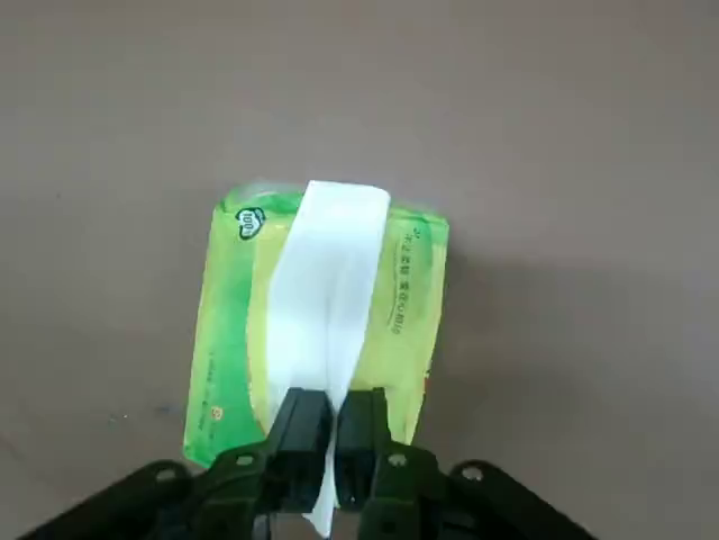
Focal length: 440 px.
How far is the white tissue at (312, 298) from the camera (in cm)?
17.9
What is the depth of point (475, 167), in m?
0.228
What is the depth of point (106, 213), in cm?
24.4
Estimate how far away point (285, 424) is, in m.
0.125
